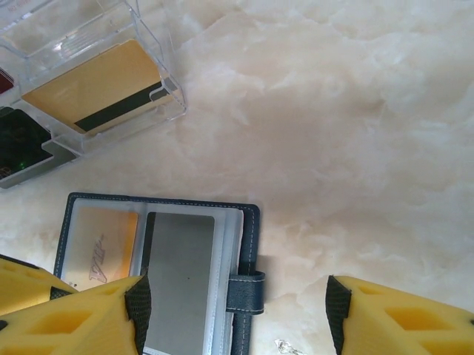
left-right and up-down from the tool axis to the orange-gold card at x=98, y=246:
0.100m left; 0.061m down.
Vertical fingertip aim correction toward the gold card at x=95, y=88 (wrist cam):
Up.
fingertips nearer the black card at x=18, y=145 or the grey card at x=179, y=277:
The grey card.
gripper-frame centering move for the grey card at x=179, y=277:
0.037m left; 0.063m down.
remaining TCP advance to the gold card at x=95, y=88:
0.141m.
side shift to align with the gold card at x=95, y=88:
0.099m left.
